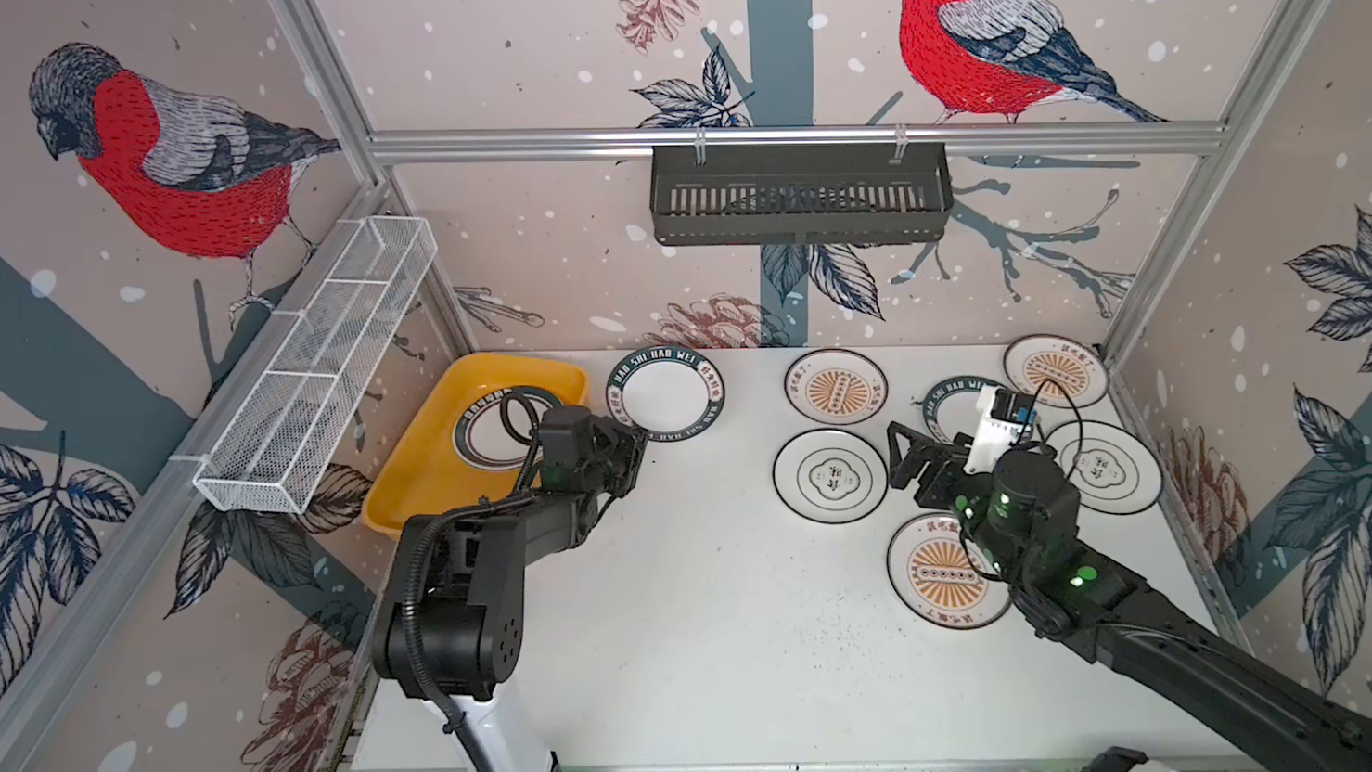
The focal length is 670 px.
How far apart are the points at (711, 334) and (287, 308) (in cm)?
65.0
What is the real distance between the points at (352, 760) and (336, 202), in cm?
72.3
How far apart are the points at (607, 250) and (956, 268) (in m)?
0.588
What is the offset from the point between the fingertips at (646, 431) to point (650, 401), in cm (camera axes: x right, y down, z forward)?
0.1, -4.6, 3.7
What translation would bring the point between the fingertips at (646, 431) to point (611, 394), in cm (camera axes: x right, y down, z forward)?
-5.5, -5.5, 2.2
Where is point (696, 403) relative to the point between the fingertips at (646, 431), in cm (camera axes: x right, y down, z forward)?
7.0, -4.3, 3.6
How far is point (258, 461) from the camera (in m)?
0.702
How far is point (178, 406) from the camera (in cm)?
66.8
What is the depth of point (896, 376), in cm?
118.9
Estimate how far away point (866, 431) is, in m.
1.107
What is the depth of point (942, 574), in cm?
94.6
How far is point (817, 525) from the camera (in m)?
0.990
